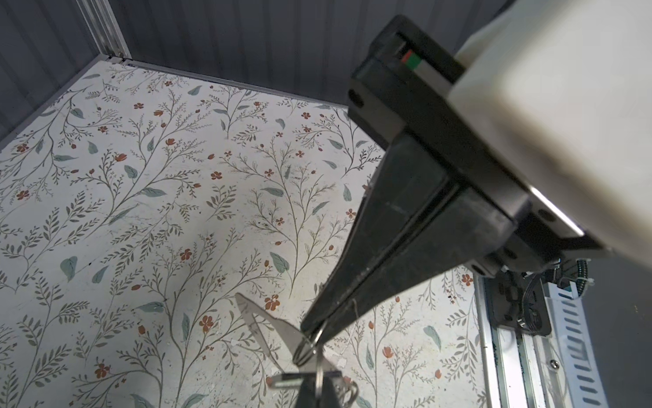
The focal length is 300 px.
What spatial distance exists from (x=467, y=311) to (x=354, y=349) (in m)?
0.151

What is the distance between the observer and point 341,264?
0.354 feet

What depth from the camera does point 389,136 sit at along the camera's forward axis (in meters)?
0.115

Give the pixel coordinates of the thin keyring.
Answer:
(306, 350)

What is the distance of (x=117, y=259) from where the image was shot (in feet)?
1.162

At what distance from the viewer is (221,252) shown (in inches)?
14.75

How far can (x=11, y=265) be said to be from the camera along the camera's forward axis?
335mm

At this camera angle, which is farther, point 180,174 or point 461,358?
point 180,174

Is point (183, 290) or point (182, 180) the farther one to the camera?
point (182, 180)

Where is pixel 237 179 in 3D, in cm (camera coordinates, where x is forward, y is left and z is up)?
(44.8, 13.4, 3.3)

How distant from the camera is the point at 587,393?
1.061 ft

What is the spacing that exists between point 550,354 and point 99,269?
543 millimetres

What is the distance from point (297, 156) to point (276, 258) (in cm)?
17.6

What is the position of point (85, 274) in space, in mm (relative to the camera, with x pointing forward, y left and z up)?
(338, 288, -79)

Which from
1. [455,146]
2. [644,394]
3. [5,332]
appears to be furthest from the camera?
[644,394]

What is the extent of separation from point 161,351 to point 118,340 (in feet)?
0.162

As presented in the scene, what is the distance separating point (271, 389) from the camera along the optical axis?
28.5 centimetres

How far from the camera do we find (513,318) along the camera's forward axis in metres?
0.357
